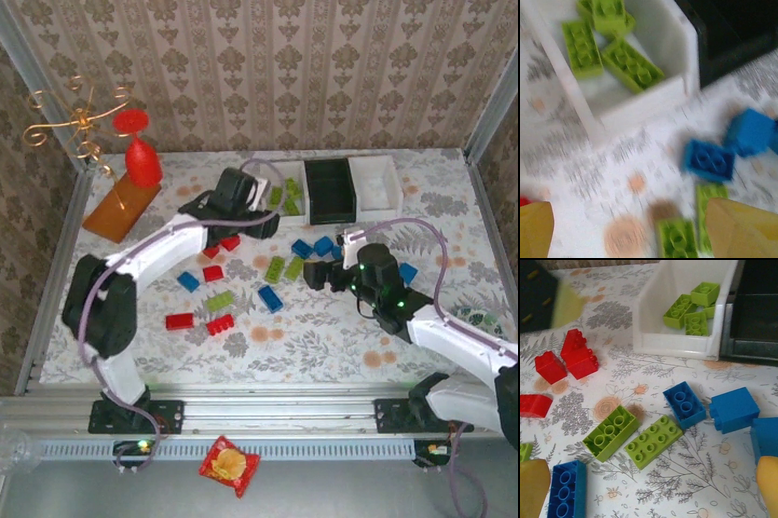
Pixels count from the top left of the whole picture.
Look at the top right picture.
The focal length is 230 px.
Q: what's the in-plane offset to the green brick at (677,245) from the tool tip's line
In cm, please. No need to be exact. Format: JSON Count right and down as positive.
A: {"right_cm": 4, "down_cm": 11}
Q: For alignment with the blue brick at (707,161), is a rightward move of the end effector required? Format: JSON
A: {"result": true}
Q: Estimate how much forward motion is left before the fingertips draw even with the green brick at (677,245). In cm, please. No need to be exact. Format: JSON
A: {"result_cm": 7}
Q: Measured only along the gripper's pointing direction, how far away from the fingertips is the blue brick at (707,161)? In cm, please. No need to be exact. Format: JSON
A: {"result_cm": 12}
